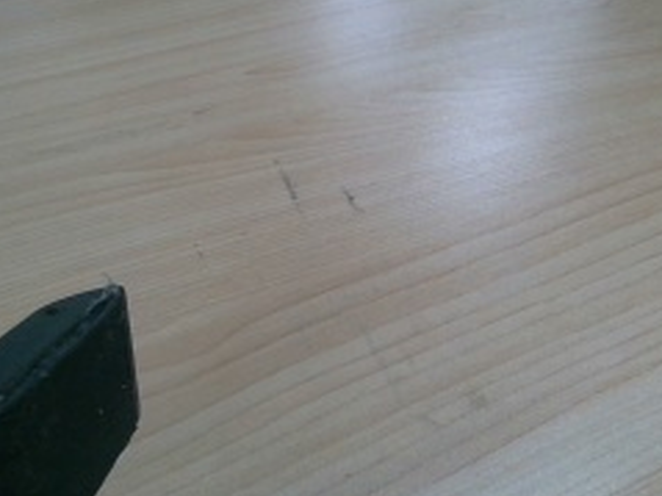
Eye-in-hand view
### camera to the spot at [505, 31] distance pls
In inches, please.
about 13.6in

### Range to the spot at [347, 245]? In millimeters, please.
about 230mm

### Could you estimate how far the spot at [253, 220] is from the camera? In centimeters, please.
about 24.4cm

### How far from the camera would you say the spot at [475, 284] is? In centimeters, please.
about 21.2cm

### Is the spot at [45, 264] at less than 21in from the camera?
yes

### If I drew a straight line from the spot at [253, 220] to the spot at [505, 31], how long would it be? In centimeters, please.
about 20.0cm

